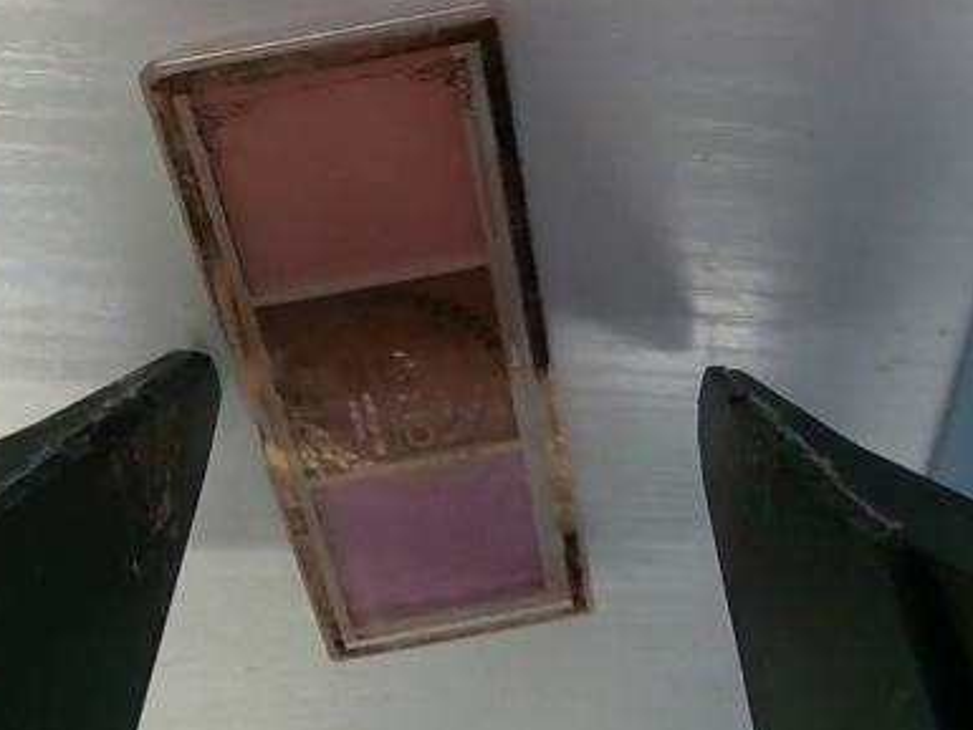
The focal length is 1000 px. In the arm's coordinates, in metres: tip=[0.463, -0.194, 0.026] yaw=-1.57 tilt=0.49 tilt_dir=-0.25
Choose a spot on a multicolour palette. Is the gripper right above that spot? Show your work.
Multicolour palette: at (347, 160)
Spot straight below the gripper: (449, 378)
Offset right in the picture ≈ -0.014 m
Offset up in the picture ≈ 0.035 m
Picture right, in the arm's axes = (cos(yaw), sin(yaw)) = (cos(-1.57), sin(-1.57)) = (0.001, -1.000)
Picture up, in the arm's axes = (-sin(yaw), cos(yaw)) = (1.000, 0.001)
Move = offset right × picture right + offset up × picture up = -0.014 × (0.001, -1.000) + 0.035 × (1.000, 0.001) = (0.035, 0.014) m
Target = tip + move = (0.463, -0.194) + (0.035, 0.014) = (0.498, -0.180) m
Distance to move = √(0.035² + 0.014²) = 0.038 m
Lined up (within 0.02 m)? 0.038 ≥ 0.02, so no
